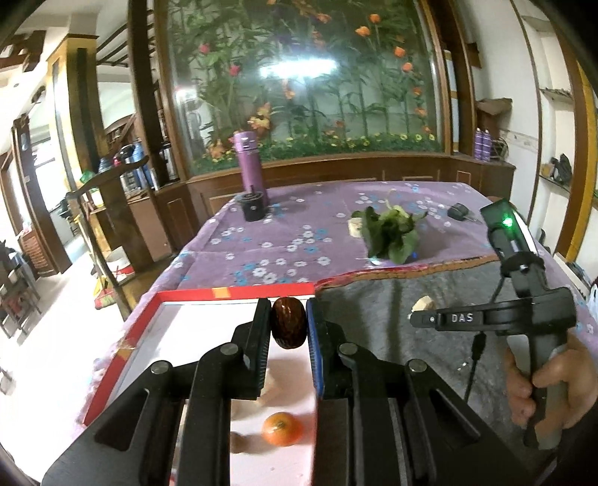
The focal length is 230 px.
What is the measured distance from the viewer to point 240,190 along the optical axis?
1421mm

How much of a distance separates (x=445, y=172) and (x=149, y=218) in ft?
6.583

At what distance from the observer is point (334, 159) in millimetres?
1281

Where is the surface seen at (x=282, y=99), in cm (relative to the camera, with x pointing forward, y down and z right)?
(119.0, -87.2, -3.0)

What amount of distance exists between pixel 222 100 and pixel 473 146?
1716 millimetres

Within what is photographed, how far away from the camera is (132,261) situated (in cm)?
91.8

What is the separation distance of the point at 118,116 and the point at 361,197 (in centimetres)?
580.4

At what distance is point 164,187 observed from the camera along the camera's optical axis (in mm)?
1387

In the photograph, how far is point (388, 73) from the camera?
105.2 cm

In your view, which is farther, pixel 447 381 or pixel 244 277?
pixel 244 277

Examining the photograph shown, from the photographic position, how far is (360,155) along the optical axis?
4.161 feet

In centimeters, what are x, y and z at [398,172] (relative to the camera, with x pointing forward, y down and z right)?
(129.2, -45.9, 70.9)

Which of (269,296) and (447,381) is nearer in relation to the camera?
(447,381)

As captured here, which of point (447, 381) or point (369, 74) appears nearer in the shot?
point (447, 381)

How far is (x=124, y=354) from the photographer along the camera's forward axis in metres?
0.233

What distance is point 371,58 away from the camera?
3.307ft

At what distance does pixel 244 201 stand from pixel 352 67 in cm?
120.4
